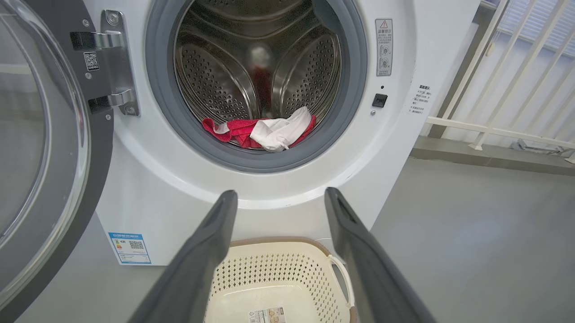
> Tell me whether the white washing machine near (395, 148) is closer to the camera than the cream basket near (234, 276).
Yes
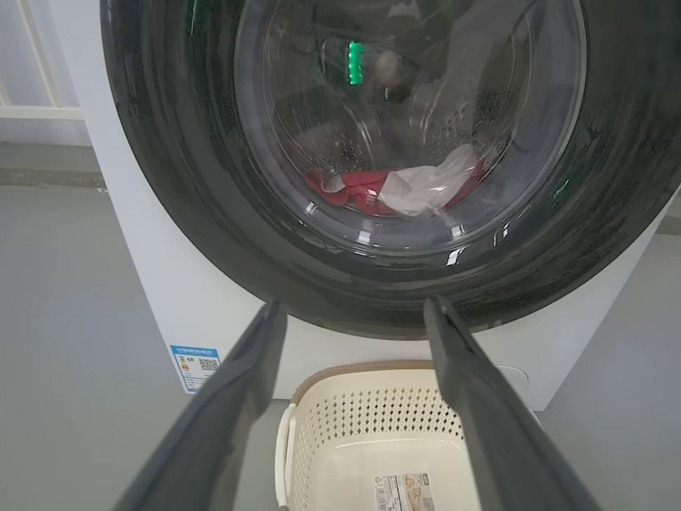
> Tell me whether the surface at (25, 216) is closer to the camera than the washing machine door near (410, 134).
No
